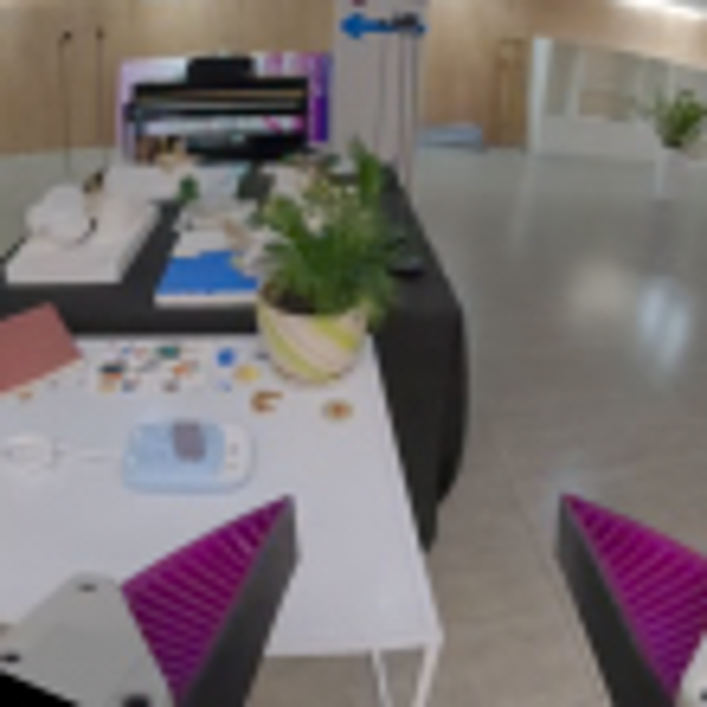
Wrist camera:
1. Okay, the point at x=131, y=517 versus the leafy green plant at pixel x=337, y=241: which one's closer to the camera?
point at x=131, y=517
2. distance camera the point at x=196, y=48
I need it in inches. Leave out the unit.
199.1
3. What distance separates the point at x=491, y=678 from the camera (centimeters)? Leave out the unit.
122.9
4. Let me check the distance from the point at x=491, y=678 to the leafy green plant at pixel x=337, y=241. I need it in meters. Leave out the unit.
1.146
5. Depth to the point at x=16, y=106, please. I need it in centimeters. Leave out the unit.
500.9
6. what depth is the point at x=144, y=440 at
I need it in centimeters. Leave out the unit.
74.8
